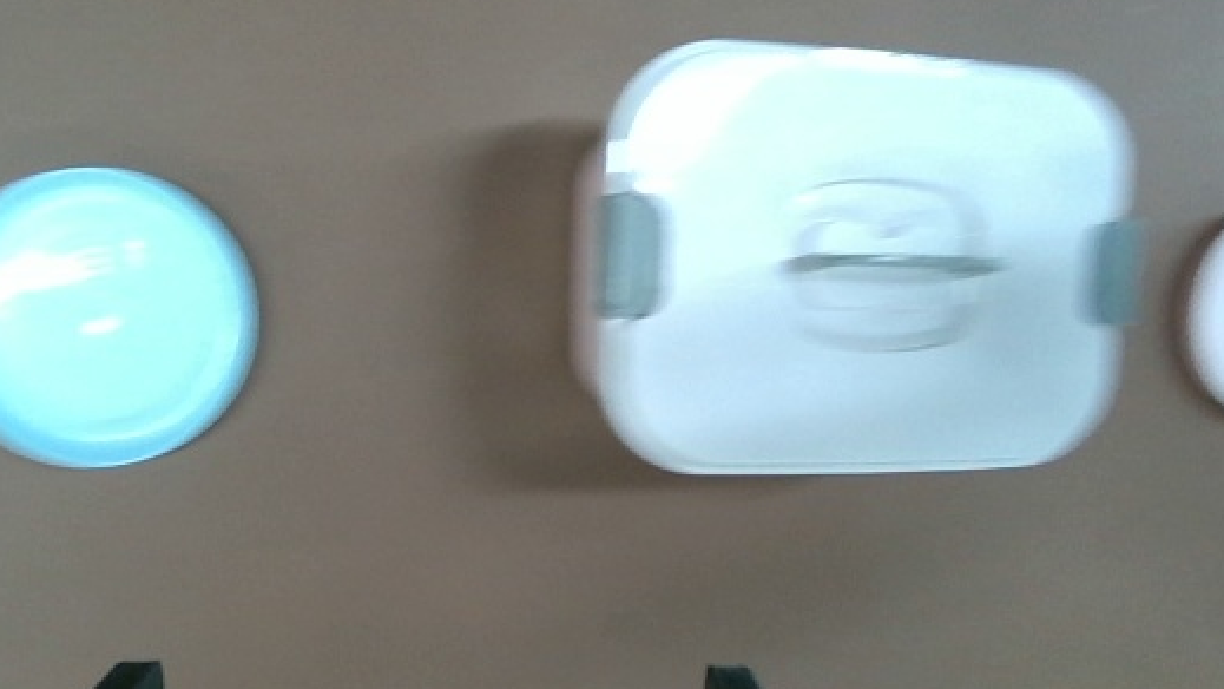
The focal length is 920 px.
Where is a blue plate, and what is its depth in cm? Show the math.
Pixel: (93, 300)
Edges: (91, 168), (91, 466)
Apparent size = 466 - 168 = 298 px
Physical size ≈ 18.5 cm
Depth = focal length * physical size / apparent size = 920 * 18.5 / 298 = 57.1 cm
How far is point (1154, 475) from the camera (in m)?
0.763
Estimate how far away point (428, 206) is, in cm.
61.9
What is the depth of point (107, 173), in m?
0.561
